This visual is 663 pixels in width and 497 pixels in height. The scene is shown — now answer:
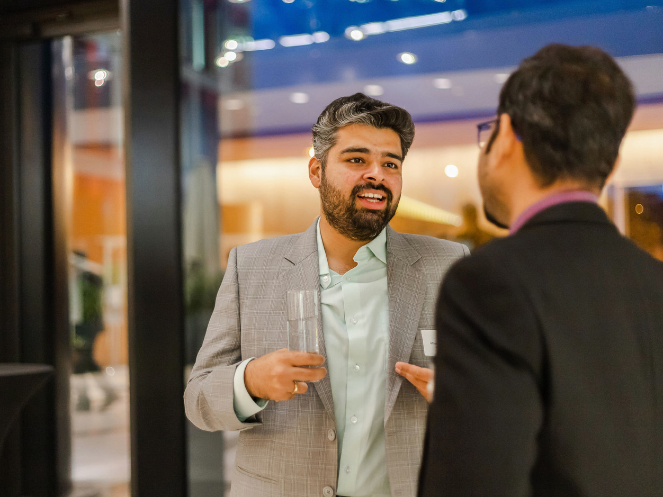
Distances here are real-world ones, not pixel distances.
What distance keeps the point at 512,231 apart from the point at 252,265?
99 centimetres

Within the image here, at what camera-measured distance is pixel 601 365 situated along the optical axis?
84cm

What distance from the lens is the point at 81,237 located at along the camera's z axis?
11.5 ft

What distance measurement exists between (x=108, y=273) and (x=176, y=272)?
0.81m

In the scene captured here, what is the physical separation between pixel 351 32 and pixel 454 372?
2.43m

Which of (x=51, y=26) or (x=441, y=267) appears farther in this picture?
(x=51, y=26)

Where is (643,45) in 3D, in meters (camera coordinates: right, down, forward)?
(1.27, -0.83, 2.42)

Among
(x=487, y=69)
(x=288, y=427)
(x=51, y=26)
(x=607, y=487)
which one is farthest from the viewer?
(x=51, y=26)

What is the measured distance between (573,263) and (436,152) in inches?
76.9

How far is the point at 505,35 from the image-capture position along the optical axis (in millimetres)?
2703

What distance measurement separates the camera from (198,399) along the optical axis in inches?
63.5

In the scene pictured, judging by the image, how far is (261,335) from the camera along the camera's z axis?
5.49 feet

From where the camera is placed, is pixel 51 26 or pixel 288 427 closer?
pixel 288 427

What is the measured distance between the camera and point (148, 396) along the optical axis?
2.86m

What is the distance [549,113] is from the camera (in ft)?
2.91

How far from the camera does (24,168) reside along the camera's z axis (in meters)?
3.40

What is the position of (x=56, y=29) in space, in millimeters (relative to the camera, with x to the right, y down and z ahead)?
(-1504, -1201, 3326)

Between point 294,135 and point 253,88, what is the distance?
0.35 m

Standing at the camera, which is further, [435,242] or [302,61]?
[302,61]

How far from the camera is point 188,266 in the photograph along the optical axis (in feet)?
9.80

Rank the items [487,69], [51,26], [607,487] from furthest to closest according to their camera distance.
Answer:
[51,26] → [487,69] → [607,487]

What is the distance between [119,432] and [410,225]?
2.08 metres

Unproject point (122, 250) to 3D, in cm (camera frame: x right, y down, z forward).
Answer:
(-121, 1, 349)
